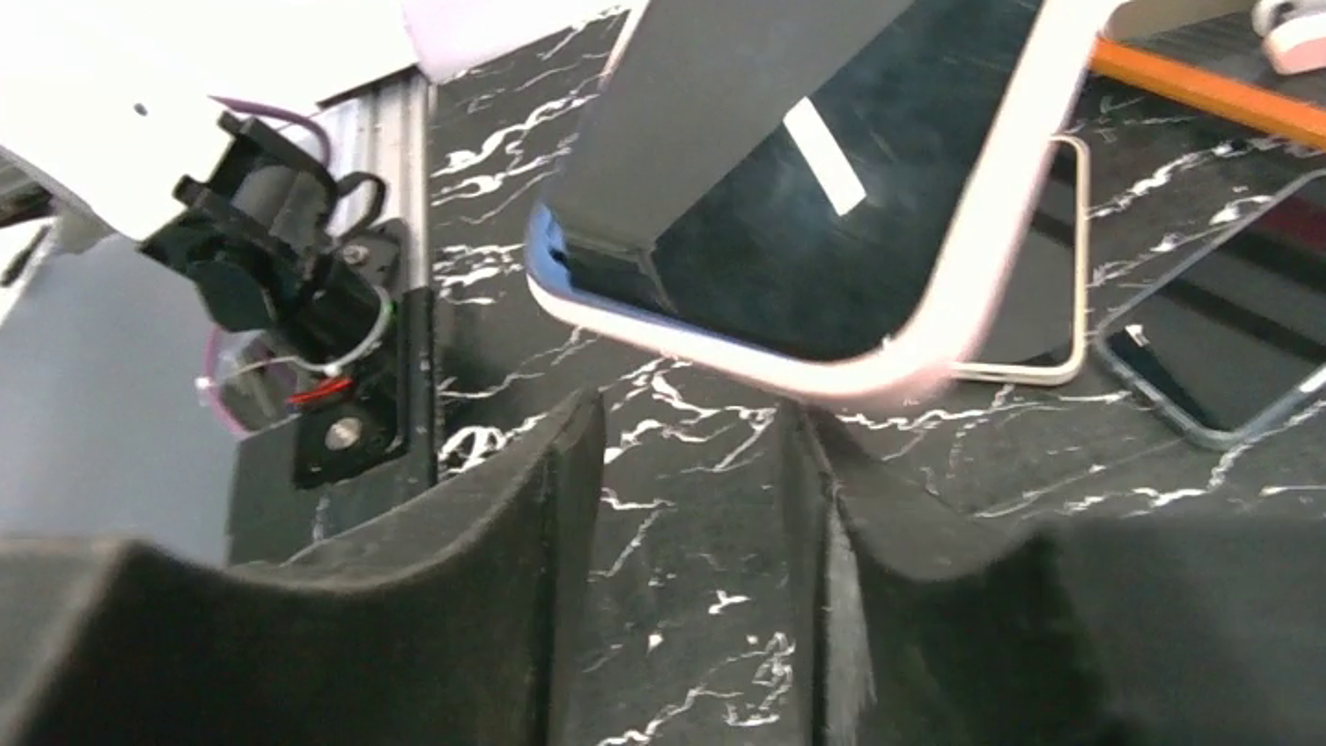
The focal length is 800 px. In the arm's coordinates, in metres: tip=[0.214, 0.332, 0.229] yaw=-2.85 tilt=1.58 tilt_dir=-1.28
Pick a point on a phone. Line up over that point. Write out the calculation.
Phone: pixel (1313, 279)
Going straight down, the gripper lands at: (688, 405)
Error right in the image ≈ 0.219 m
Error up in the image ≈ 0.148 m
Image right, in the arm's axes = (cos(yaw), sin(yaw)) = (cos(-2.85), sin(-2.85)) = (-0.958, -0.287)
Image up, in the arm's axes = (-sin(yaw), cos(yaw)) = (0.287, -0.958)
Move = error right · image right + error up · image up = 0.219 · (-0.958, -0.287) + 0.148 · (0.287, -0.958) = (-0.167, -0.205) m
New position = tip + move = (0.214, 0.332) + (-0.167, -0.205) = (0.047, 0.127) m
Distance to move = √((-0.167)² + (-0.205)²) = 0.264 m
Lined up to begin with (within 0.02 m)? 0.264 ≥ 0.02, so no
